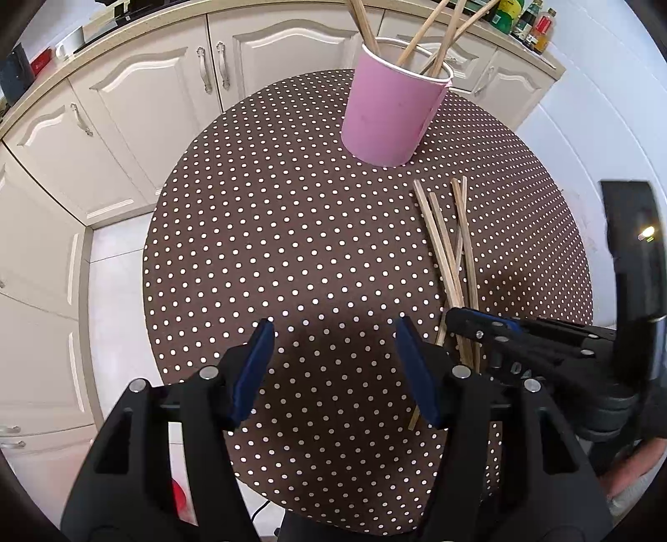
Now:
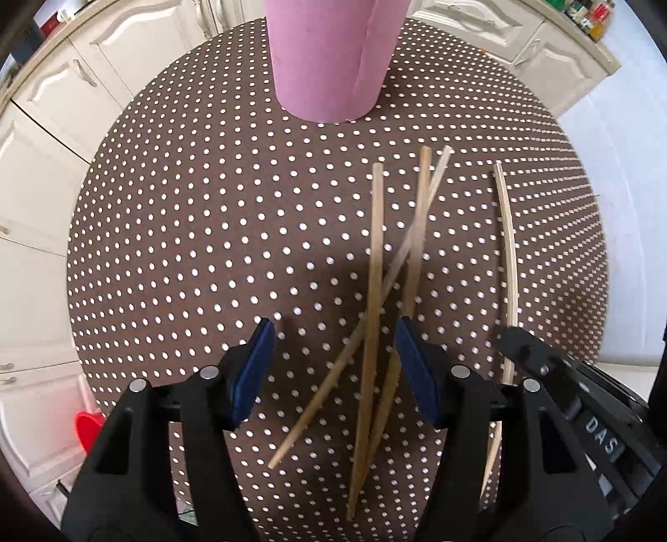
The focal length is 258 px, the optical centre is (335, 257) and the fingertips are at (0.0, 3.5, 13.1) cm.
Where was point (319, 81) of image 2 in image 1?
[397, 137]
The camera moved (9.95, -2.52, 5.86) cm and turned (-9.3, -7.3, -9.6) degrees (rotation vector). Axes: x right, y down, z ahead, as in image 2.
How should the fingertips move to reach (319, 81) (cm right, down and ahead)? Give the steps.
Same point in image 1: (397, 137)
Lens distortion: too large to triangulate
Depth ~ 12.0 cm
Right of the camera ~ -0.9 cm
Down from the camera ~ -9.9 cm
Offset = (right, down, depth) - fingertips = (-0.9, -9.9, 12.0) - (0.0, 3.5, 13.1) = (-0.9, -13.4, -1.1) cm
Would the fingertips close on that exact spot? no
